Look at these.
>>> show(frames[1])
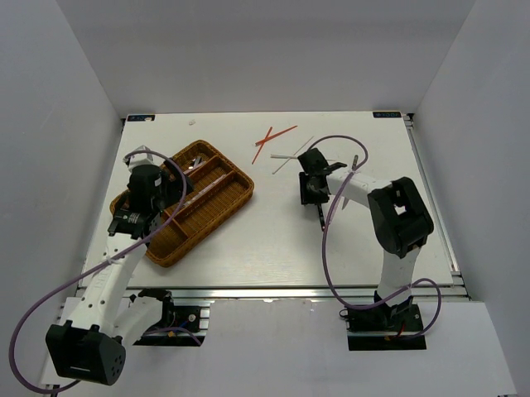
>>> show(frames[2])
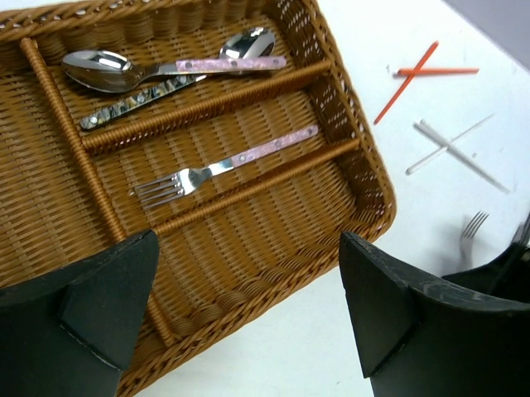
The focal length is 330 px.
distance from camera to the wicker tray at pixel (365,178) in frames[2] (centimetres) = 36.7
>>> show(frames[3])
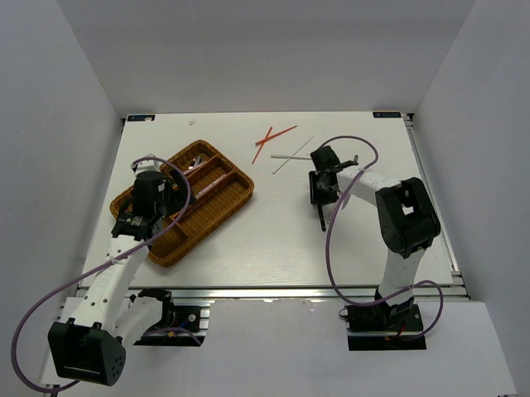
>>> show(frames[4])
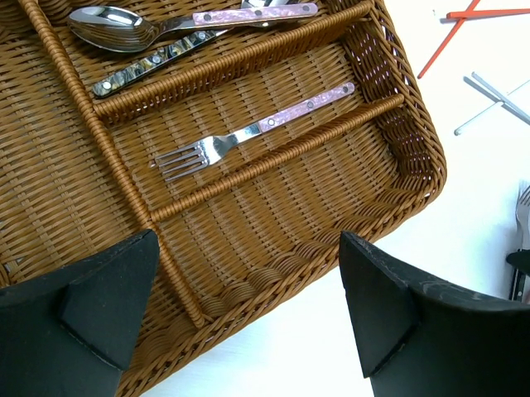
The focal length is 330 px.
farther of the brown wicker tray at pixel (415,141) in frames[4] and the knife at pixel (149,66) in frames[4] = brown wicker tray
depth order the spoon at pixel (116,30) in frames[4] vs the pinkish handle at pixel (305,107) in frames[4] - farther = pinkish handle
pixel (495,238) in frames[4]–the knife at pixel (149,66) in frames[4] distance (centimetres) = 45.2
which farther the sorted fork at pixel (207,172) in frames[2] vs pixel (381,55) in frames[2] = pixel (381,55) in frames[2]
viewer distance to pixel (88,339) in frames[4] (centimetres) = 9.1
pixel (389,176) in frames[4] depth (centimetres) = 35.3
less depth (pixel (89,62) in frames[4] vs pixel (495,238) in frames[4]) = pixel (89,62) in frames[4]
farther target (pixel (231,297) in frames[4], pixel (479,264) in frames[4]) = pixel (479,264) in frames[4]
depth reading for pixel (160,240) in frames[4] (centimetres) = 23.1
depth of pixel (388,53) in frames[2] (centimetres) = 45.5
